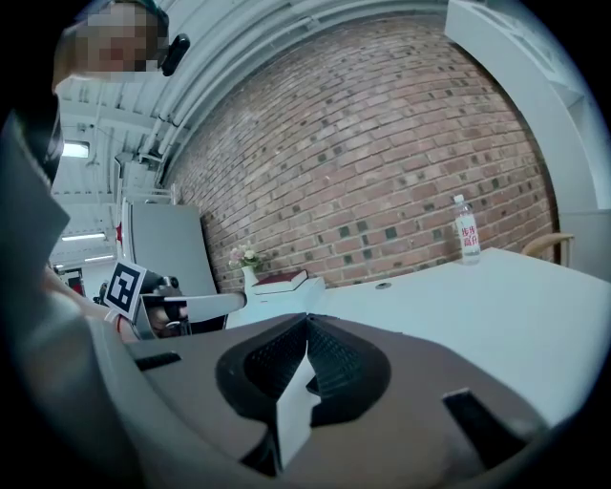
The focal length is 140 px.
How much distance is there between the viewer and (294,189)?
2.219 feet

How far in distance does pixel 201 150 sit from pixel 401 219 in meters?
1.652

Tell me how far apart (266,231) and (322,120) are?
25.21 inches

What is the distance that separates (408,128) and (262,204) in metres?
0.797

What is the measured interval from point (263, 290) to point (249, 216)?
45.2 cm

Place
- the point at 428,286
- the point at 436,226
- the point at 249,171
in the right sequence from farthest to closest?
the point at 249,171, the point at 436,226, the point at 428,286

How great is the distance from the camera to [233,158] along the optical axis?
2.791 feet

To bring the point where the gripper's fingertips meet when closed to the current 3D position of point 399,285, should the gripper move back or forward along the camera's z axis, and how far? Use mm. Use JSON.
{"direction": "forward", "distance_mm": 319}

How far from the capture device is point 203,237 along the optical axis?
1.081 meters

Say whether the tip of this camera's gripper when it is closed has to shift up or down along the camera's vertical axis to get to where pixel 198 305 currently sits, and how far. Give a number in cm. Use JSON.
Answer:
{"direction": "down", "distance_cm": 2.0}

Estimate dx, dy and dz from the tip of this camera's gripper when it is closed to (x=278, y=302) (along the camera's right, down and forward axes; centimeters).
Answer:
(-8.9, 16.0, 36.5)

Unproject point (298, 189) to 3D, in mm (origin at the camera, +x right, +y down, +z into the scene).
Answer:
(-36, -248, 667)

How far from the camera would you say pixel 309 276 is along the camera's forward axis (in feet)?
2.243

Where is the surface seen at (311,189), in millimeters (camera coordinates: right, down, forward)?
(27, -238, 639)

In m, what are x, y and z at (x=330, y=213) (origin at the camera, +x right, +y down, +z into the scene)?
(0.108, -0.120, 0.613)

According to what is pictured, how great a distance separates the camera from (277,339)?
0.067 m

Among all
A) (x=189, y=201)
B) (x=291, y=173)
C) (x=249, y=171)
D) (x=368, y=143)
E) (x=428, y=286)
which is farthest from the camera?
(x=189, y=201)

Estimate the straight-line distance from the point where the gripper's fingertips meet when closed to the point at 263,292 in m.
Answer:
0.556

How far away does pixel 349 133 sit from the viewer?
21.11 inches

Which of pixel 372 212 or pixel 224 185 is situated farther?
pixel 224 185

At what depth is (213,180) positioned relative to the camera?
966 millimetres

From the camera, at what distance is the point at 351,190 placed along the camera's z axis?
0.565m

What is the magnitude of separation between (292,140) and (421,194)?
64.8cm

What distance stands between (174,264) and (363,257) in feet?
3.590

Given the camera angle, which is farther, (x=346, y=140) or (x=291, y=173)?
(x=291, y=173)

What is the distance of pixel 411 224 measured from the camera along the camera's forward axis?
478 millimetres

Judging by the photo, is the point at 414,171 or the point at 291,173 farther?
the point at 291,173
